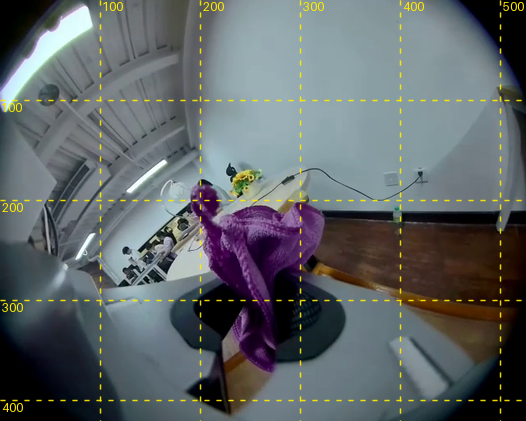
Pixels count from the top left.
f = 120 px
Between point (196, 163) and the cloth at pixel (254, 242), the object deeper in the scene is point (196, 163).
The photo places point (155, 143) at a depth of 6.0 feet.
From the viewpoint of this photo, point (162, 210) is 9.7 feet away.
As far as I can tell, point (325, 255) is 3.0 feet from the camera.
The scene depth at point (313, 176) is 3.5 feet.
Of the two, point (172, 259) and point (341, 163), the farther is point (172, 259).
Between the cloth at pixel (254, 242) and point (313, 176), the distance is 3.7 feet.
